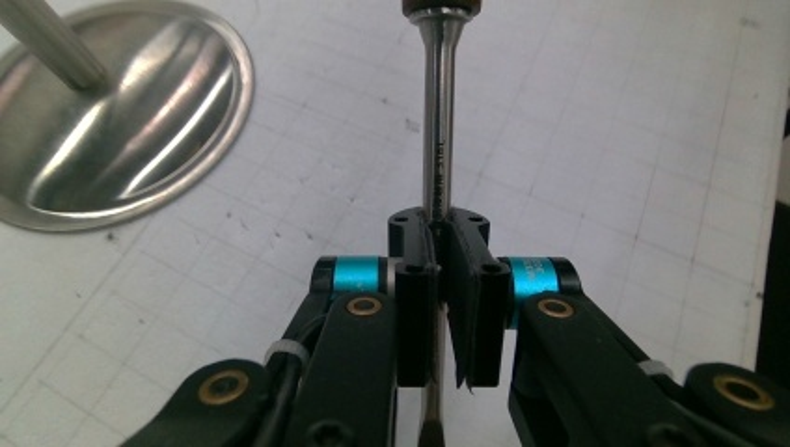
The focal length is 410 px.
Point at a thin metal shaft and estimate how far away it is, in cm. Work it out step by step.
Location: (30, 21)
Edge pixels: (38, 55), (66, 25)
Apparent span = √((66 − 38)² + (55 − 25)²) = 41 px
Actual span ≈ 1.7 cm
Distance from the camera = focal length × actual span / apparent span = 410 × 1.7 / 41 = 17.0 cm
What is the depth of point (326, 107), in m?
0.20
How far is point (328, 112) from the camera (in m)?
0.20
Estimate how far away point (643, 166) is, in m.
0.19
